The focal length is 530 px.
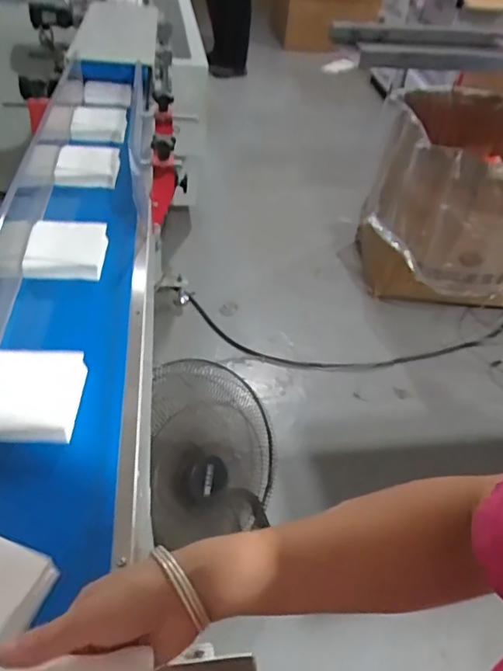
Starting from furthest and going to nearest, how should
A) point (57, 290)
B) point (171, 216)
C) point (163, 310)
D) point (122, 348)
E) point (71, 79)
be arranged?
point (171, 216) → point (163, 310) → point (71, 79) → point (57, 290) → point (122, 348)

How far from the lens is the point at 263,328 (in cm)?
206.7

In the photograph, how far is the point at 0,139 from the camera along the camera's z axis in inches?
74.95

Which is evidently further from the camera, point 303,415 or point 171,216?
point 171,216

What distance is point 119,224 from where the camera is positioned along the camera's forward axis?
849 mm

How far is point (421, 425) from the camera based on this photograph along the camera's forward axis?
169.1 centimetres

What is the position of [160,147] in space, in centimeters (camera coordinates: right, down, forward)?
(-15.0, -30.8, 87.2)

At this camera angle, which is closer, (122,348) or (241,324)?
(122,348)

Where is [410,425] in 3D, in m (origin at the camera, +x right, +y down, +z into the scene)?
(0.504, 0.285, 1.684)

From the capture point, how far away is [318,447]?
158.7cm

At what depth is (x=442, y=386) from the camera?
1.809m

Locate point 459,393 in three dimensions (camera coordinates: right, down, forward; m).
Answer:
(0.708, 0.197, 1.800)

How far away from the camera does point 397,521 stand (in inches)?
14.42

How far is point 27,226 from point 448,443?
135.3 cm

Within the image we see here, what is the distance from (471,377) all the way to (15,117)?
1.817 metres

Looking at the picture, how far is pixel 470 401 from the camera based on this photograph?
70.28 inches

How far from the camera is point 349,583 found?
14.34 inches

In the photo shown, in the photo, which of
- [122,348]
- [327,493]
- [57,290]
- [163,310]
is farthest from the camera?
[163,310]

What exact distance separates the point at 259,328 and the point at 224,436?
777mm

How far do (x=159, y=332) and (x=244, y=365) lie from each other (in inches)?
11.99

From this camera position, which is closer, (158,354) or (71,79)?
(71,79)

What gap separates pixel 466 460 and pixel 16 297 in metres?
1.366

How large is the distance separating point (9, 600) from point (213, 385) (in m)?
0.825
